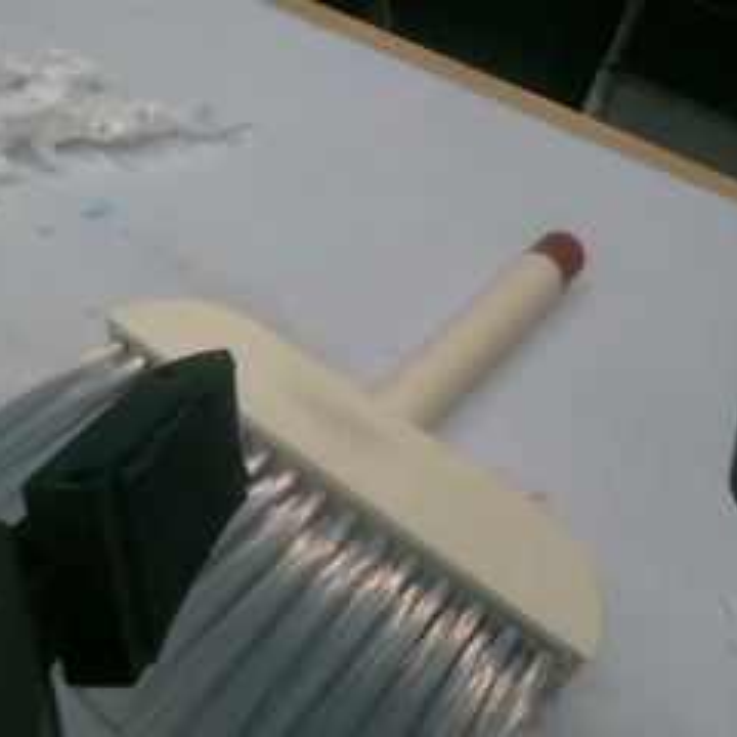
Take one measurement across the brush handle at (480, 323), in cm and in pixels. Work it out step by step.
Physical size ~ 2.2 cm
Endpoints: (464, 307), (505, 348)
Size in pixels = sqrt((505 - 464)**2 + (348 - 307)**2) = 58 px
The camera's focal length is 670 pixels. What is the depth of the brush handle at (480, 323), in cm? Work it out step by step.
Distance from the camera = focal length * physical size / size in pixels = 670 * 2.2 / 58 = 25.4 cm
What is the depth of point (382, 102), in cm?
40.1
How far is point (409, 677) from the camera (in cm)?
14.8
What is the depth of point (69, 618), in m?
0.064
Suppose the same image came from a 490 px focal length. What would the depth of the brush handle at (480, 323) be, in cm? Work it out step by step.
Distance from the camera = focal length * physical size / size in pixels = 490 * 2.2 / 58 = 18.6 cm
